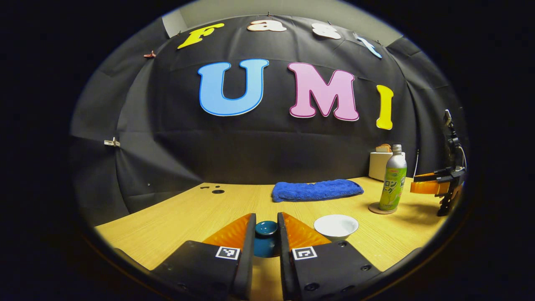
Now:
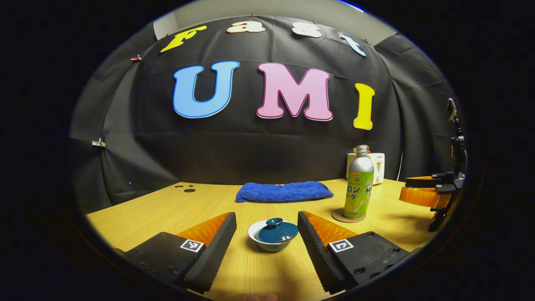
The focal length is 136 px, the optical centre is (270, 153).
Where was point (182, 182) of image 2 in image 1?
[206, 183]
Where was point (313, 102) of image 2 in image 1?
[341, 103]
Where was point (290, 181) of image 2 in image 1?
[319, 180]
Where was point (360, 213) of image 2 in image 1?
[394, 205]
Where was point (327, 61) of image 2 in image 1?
[350, 63]
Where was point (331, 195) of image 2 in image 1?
[362, 191]
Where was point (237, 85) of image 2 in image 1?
[268, 83]
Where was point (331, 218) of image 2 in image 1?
[369, 212]
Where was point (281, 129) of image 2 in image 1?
[312, 129]
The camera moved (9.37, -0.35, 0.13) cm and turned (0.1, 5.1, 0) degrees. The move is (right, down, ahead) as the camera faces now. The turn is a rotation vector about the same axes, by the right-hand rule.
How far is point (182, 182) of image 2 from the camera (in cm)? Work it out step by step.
Match in image 1: (206, 183)
Lens distortion: too large to triangulate
Depth ≈ 61.9 cm
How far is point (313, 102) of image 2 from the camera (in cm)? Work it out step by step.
Match in image 1: (341, 103)
Lens distortion: too large to triangulate
Depth ≈ 60.1 cm
